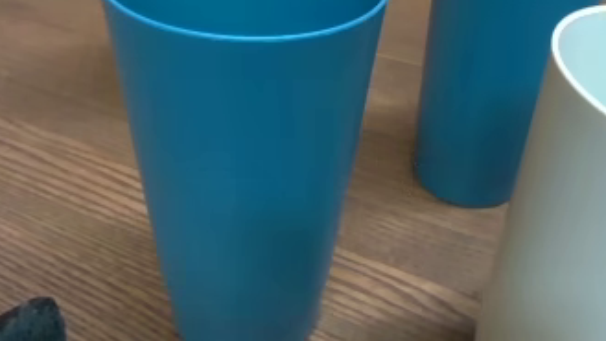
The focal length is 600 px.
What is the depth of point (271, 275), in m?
0.217
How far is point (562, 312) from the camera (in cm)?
18.0
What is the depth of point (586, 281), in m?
0.168
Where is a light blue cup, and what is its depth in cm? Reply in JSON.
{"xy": [245, 2], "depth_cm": 23.6}
